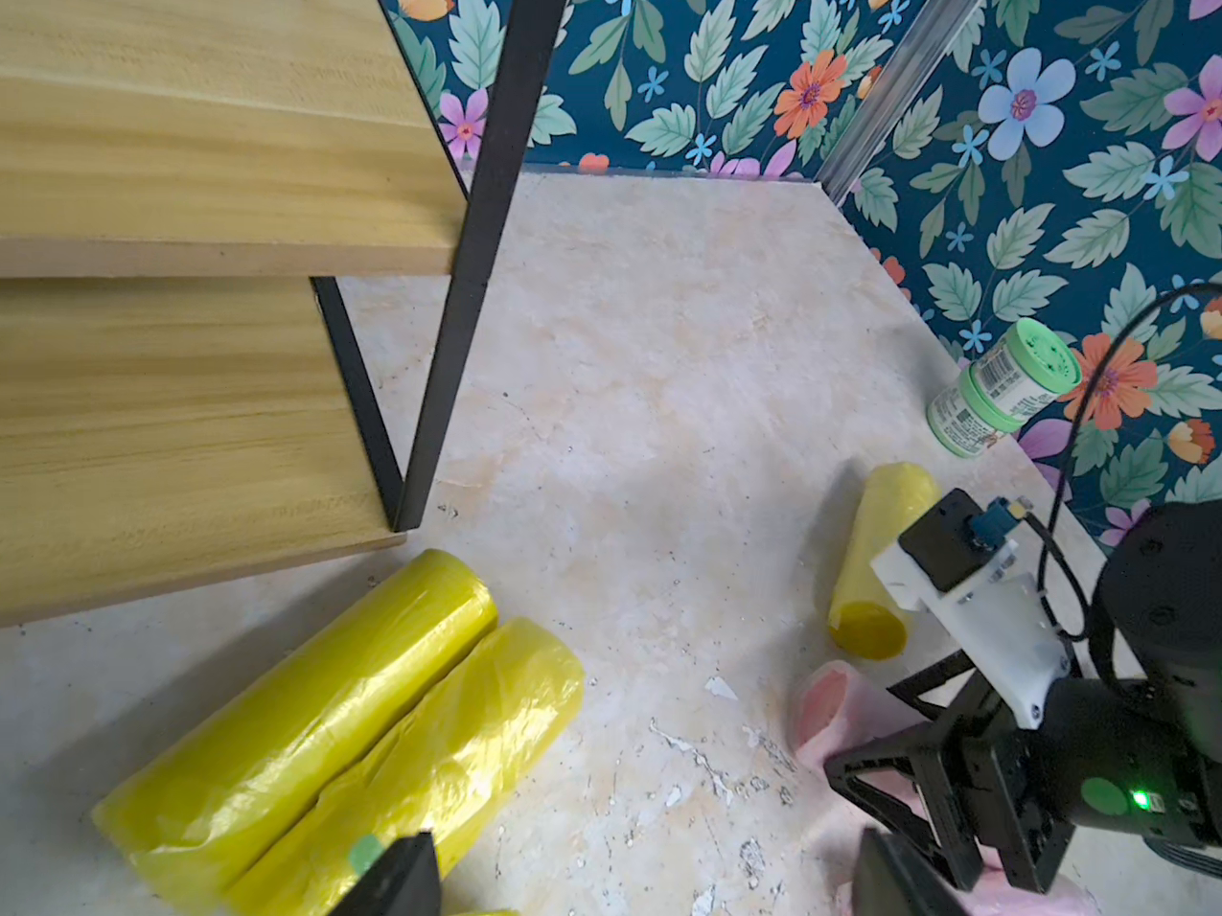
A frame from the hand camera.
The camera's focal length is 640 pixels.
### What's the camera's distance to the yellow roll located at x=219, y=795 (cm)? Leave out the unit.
21.0

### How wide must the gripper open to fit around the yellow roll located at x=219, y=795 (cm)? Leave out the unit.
4.4

